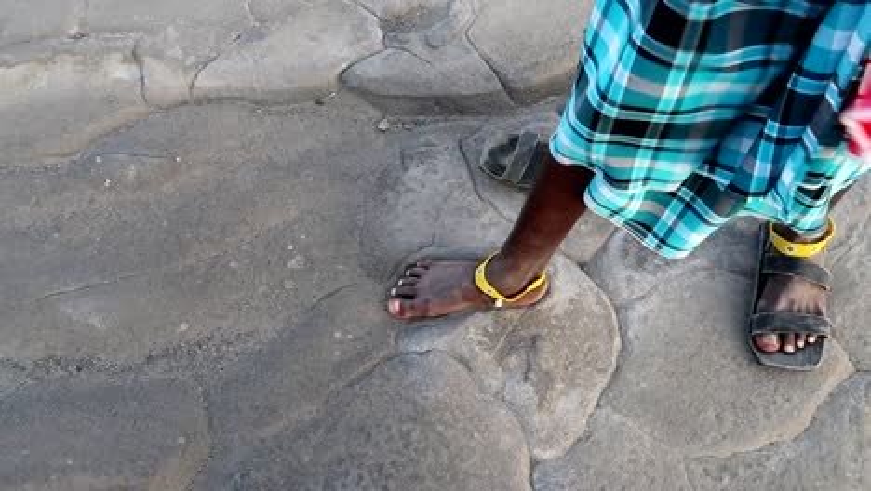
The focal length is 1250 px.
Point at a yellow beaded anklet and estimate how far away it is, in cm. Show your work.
Position in the image: (495, 292)
Edges: (475, 278), (536, 289)
Span in pixels = √((536 − 475)² + (289 − 278)²) = 62 px
Actual span ≈ 9.7 cm
Distance = focal length × actual span ÷ span in pixels = 1250 × 9.7 ÷ 62 = 195.6 cm
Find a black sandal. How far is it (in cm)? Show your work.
Position in the image: (788, 318)
Edges: (765, 225), (795, 369)
Span in pixels = √((795 − 765)² + (369 − 225)²) = 147 px
Actual span ≈ 22.8 cm
Distance = focal length × actual span ÷ span in pixels = 1250 × 22.8 ÷ 147 = 193.9 cm
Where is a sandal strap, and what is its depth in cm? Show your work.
Position in the image: (790, 324)
Edges: (750, 322), (830, 326)
Span in pixels = √((830 − 750)² + (326 − 322)²) = 80 px
Actual span ≈ 12.5 cm
Distance = focal length × actual span ÷ span in pixels = 1250 × 12.5 ÷ 80 = 195.3 cm
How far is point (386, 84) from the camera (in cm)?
223.5
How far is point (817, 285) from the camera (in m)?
1.980
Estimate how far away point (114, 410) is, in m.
1.911
